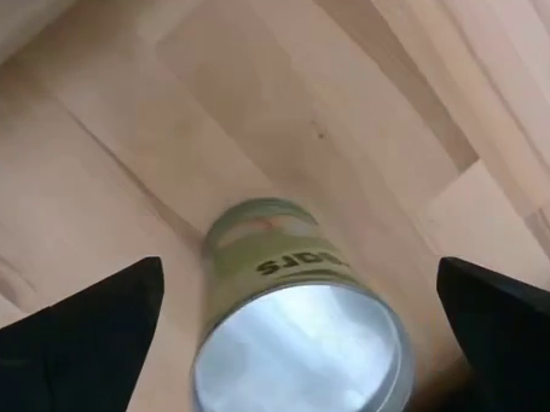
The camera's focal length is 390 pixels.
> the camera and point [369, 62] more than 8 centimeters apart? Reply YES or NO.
YES
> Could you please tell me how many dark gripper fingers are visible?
Two fingers
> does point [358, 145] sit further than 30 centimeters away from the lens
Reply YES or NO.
NO
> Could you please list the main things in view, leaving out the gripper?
There is a greenish can with a shiny silver end on a light wooden surface.
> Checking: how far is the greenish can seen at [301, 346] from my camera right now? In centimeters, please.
12.2
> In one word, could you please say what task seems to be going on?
Grasping
